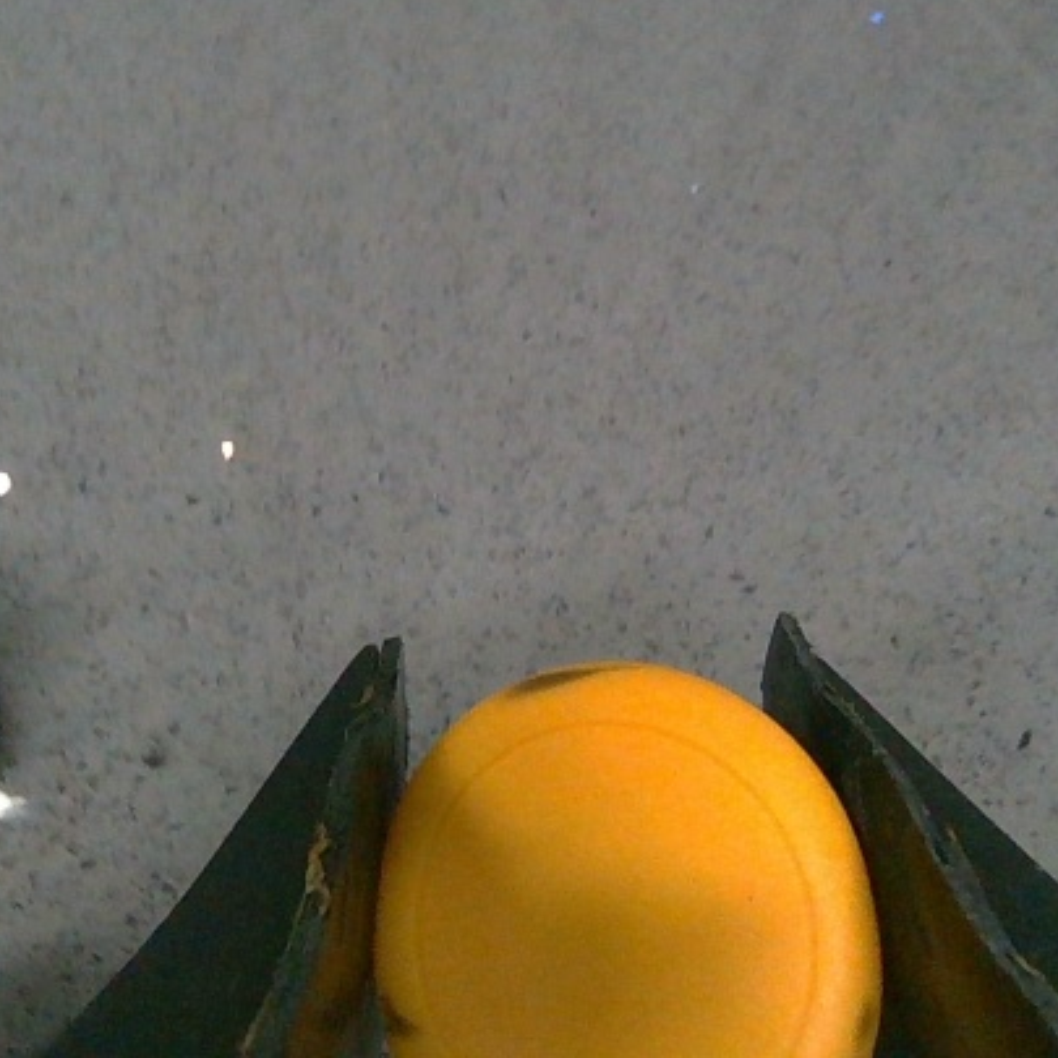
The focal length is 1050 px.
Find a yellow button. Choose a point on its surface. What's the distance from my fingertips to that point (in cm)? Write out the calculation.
Where the fingertips would meet: pixel (563, 667), depth ~ 10.2 cm
Yellow button: pixel (625, 876), depth ~ 7.5 cm
Ahead = object depth - fingertip depth = 7.5 - 10.2 = -2.7 cm
Right of the fingertips ~ 0.2 cm
Down from the fingertips ~ 1.0 cm
Total distance = sqrt(ahead**2 + right**2 + down**2) = sqrt((-2.7)**2 + 0.2**2 + 1.0**2) = 2.9 cm
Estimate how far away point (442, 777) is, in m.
0.08
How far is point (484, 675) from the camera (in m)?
0.24
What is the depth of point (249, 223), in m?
0.31
